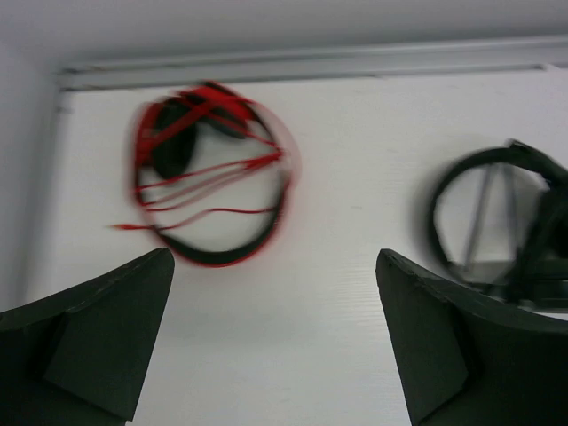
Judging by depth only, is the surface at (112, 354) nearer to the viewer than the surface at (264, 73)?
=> yes
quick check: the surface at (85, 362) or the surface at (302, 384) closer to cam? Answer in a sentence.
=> The surface at (85, 362) is the nearer one.
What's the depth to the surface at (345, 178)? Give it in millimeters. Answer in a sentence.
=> I'd say 407 millimeters.
